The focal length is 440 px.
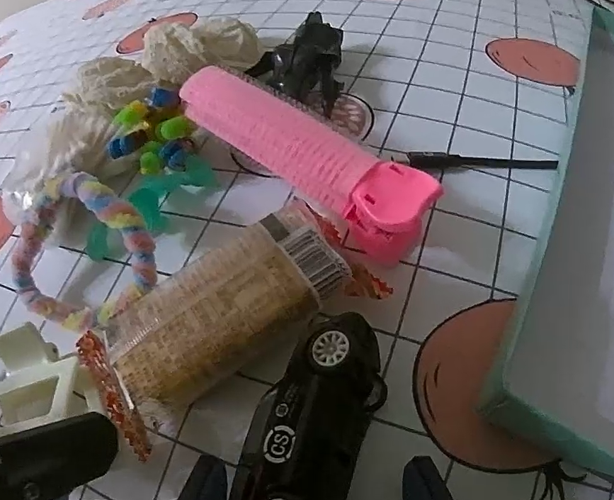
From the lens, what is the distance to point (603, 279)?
138mm

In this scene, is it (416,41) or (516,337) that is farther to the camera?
(416,41)

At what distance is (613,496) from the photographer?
98 mm

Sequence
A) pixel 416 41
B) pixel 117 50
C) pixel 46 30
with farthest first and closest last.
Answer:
pixel 46 30 → pixel 117 50 → pixel 416 41

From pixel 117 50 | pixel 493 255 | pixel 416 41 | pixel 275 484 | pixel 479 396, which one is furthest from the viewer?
pixel 117 50

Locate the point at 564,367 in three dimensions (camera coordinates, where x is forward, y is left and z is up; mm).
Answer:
(123, -85, -34)

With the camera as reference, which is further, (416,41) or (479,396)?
(416,41)

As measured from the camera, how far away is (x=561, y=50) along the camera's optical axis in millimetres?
244

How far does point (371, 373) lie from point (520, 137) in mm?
150

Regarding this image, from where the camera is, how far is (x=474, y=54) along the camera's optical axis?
24.0 centimetres

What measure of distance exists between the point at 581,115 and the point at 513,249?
105 millimetres

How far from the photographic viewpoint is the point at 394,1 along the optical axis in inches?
11.64

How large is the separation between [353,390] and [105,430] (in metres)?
0.069

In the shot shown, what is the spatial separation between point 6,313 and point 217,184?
0.395 feet

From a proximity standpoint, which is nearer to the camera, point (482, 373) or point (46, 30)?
point (482, 373)

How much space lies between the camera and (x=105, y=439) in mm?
103

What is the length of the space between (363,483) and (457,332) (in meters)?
0.059

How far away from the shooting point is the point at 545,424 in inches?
3.58

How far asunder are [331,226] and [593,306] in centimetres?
10.0

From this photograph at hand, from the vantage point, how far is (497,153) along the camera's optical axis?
18.6 cm

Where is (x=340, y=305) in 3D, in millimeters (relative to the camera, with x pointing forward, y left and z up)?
(151, -12, -19)

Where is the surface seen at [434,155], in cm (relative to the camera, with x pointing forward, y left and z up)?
(17.9, -5.3, 4.2)

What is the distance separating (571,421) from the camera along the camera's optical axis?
11.3 cm
